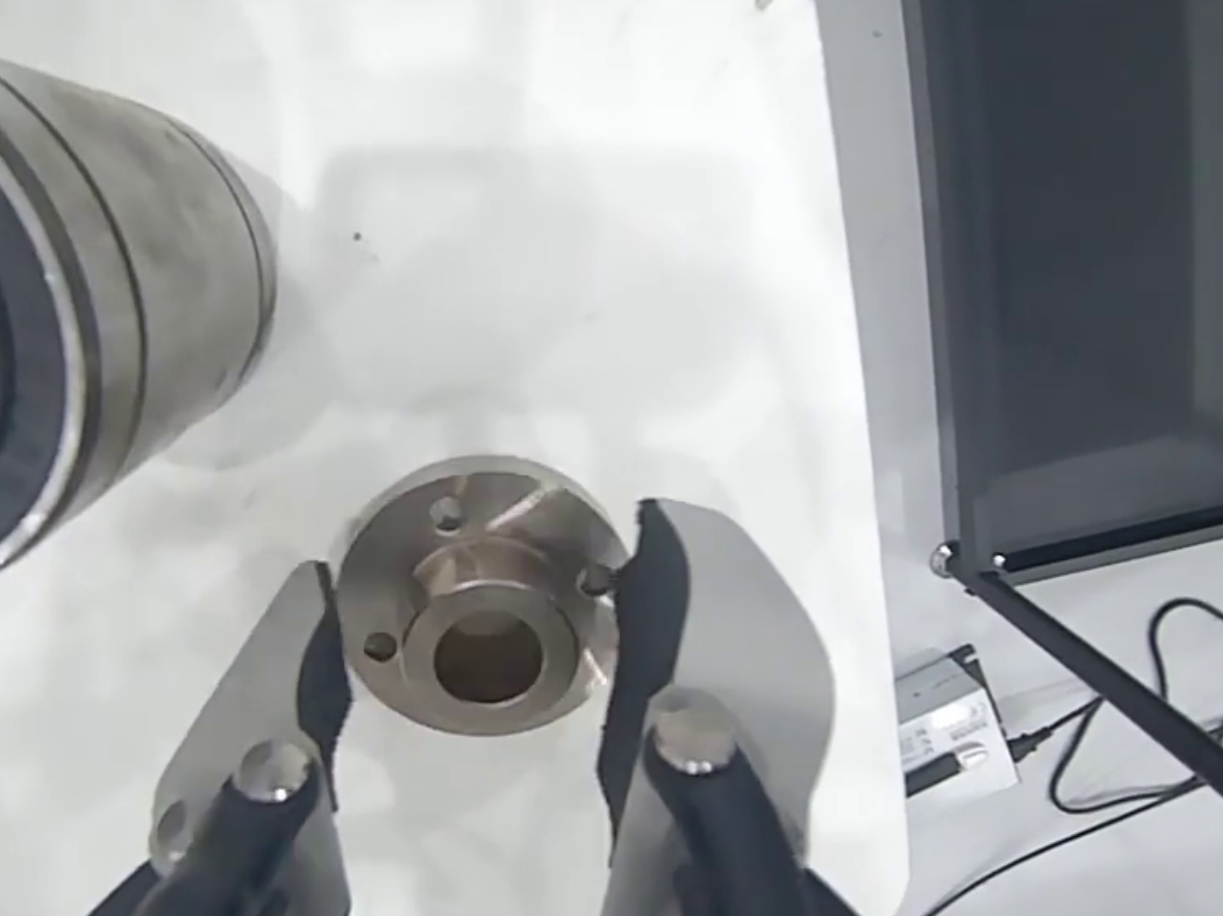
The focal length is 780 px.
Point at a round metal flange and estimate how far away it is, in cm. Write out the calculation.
Pixel: (472, 579)
Opposite edges: (463, 734), (494, 457)
Apparent size = √((494 - 463)² + (734 - 457)²) = 279 px
Real size ≈ 4.7 cm
Distance from the camera = focal length · real size / apparent size = 780 · 4.7 / 279 = 13.1 cm
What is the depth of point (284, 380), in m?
0.13
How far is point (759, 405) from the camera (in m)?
0.14
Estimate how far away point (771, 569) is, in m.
0.11
